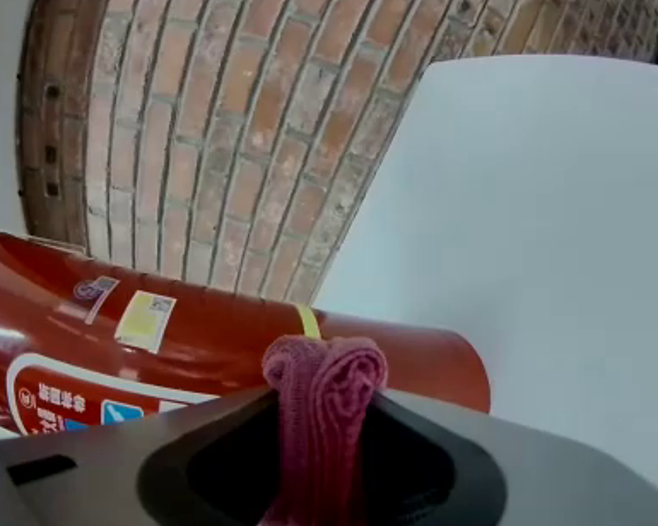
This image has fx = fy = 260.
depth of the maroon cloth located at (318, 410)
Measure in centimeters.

8.2 cm

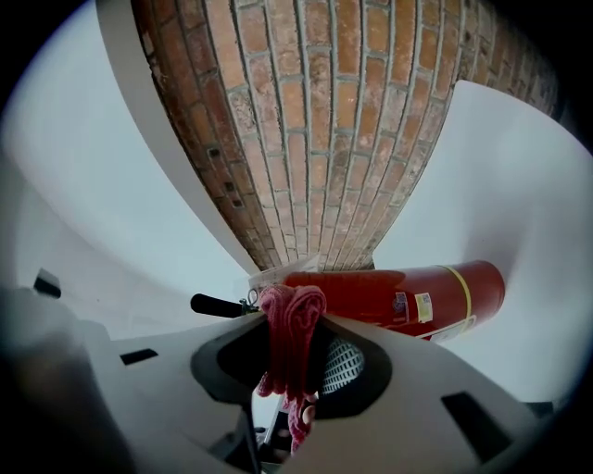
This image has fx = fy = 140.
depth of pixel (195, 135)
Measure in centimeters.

27.8 cm

